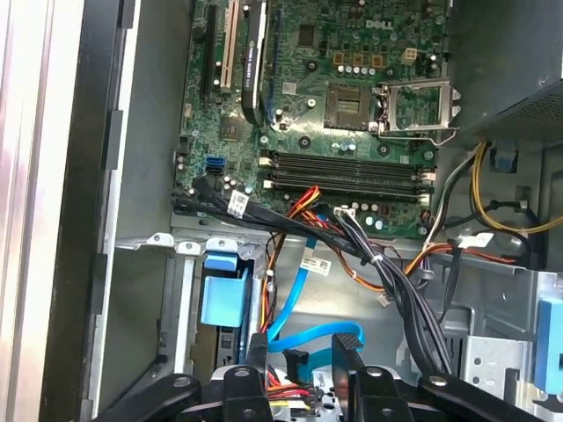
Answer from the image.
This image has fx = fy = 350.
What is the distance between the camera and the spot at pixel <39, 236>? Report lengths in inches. Approx. 14.0 inches.
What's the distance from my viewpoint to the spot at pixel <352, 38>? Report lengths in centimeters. Approx. 33.4 centimeters.
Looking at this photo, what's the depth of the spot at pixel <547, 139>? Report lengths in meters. Approx. 0.292 meters.
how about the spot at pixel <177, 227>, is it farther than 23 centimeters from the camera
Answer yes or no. Yes.
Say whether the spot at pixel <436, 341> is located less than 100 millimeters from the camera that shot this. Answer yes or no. No.
